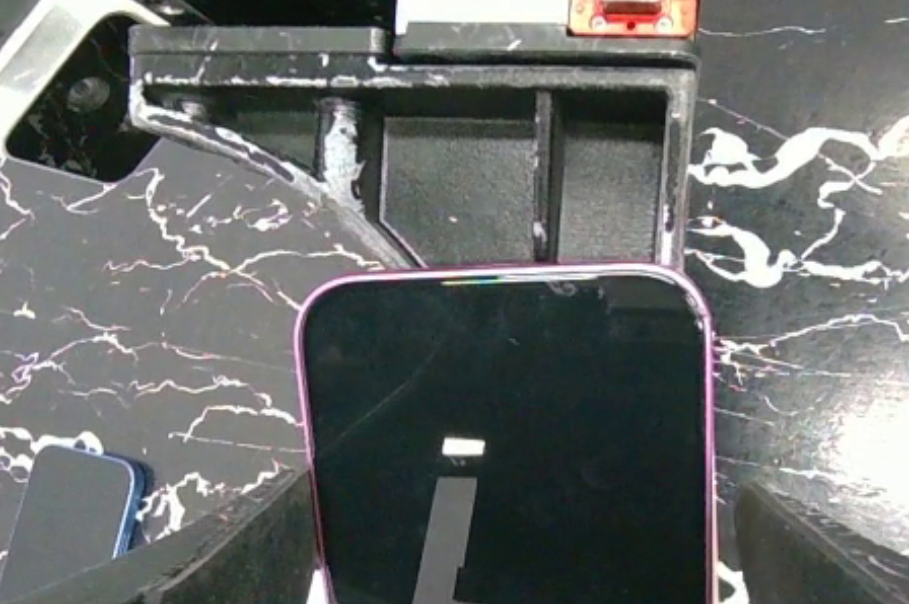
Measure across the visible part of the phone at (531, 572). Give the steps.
Actual size ≈ 6.6 cm
Opposite edges: (327, 579), (713, 566)
Size in pixels = √((713 − 327)² + (579 − 566)²) = 386 px
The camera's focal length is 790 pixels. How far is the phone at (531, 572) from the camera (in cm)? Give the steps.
Depth = focal length × actual size / size in pixels = 790 × 6.6 / 386 = 13.5 cm
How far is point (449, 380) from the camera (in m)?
0.129
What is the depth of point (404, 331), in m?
0.129
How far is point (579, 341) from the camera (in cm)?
12.5
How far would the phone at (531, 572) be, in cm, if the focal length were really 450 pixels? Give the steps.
Depth = focal length × actual size / size in pixels = 450 × 6.6 / 386 = 7.7 cm
